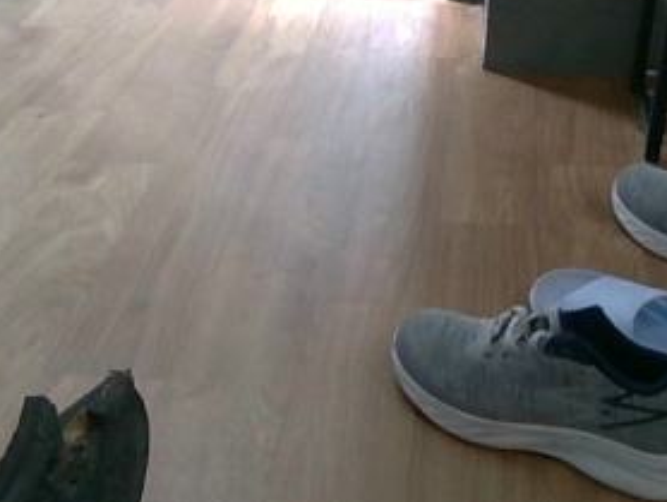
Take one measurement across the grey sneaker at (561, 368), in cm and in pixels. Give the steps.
Actual size ≈ 10.8 cm
Opposite edges: (535, 449), (581, 310)
Apparent size = √((581 - 535)² + (449 - 310)²) = 146 px
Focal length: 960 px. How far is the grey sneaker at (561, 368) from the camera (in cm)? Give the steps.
Depth = focal length · actual size / apparent size = 960 · 10.8 / 146 = 71.0 cm
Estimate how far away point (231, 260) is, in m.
0.921
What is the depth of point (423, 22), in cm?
145.0
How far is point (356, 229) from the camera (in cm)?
97.2
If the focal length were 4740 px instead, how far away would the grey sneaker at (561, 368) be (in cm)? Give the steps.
Depth = focal length · actual size / apparent size = 4740 · 10.8 / 146 = 350.6 cm
